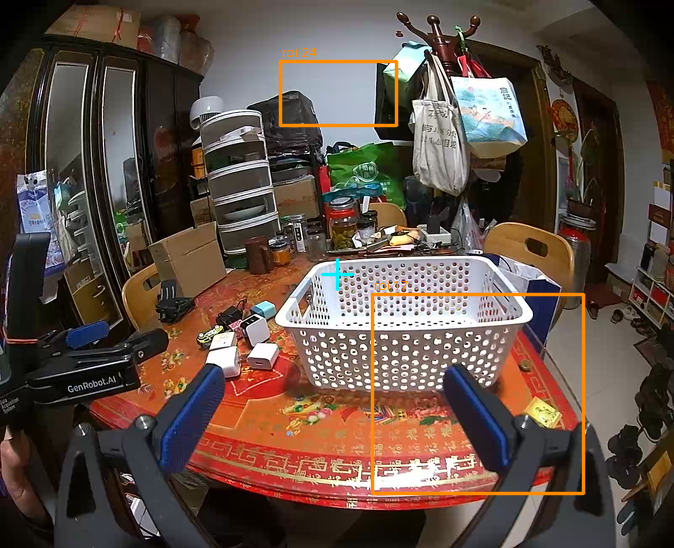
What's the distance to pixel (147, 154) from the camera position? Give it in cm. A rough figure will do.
The image puts pixel (147, 154) at a depth of 93 cm.

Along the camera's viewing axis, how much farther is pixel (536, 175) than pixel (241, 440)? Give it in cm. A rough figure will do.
The distance from the camera to pixel (536, 175) exceeds that to pixel (241, 440) by 123 cm.

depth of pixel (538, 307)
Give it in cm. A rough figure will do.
From where the picture was taken, pixel (538, 307) is about 58 cm away.

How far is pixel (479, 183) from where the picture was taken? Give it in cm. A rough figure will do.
From where the picture was taken, pixel (479, 183) is about 103 cm away.

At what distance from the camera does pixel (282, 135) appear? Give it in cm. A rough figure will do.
Relative to the camera, pixel (282, 135) sits at a depth of 119 cm.

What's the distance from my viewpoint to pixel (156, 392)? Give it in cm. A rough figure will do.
The camera is separated from pixel (156, 392) by 37 cm.

